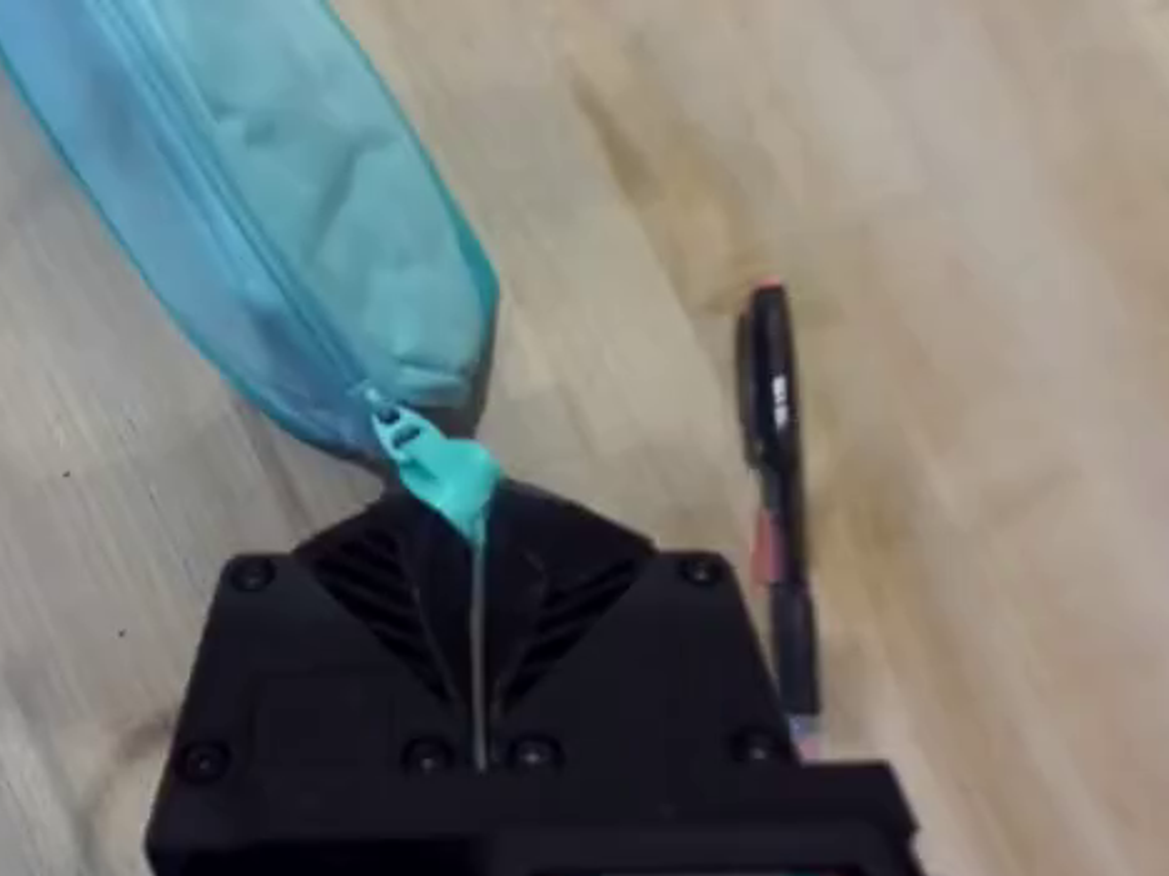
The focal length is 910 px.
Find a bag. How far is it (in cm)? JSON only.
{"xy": [213, 103], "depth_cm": 22.3}
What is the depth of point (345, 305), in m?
0.23
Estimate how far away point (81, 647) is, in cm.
26.3
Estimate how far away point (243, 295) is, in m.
0.23
